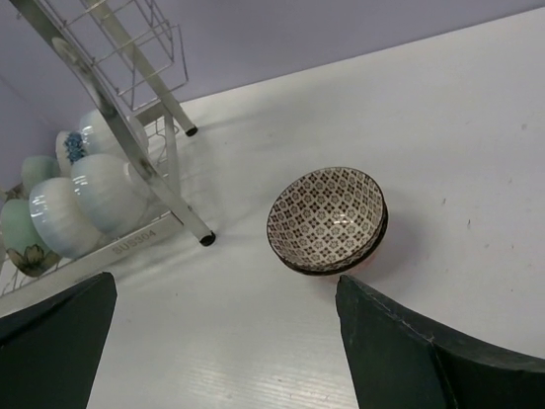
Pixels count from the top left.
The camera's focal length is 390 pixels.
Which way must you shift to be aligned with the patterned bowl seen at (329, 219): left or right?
right
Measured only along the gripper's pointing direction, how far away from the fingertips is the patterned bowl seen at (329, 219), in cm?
20.7 cm
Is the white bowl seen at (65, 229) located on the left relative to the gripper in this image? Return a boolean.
true
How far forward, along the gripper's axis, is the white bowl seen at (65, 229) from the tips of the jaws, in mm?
251 mm
